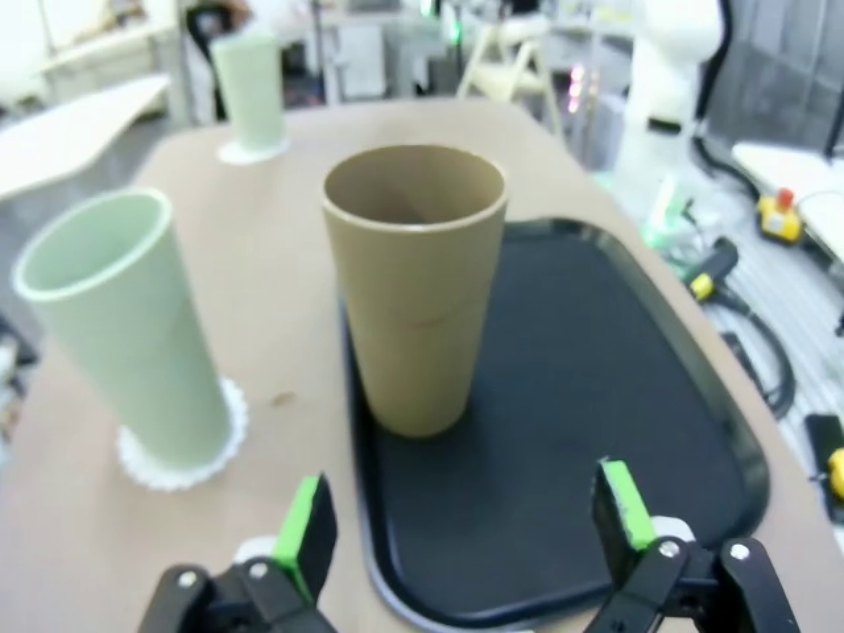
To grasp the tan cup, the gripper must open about 0.070 m.
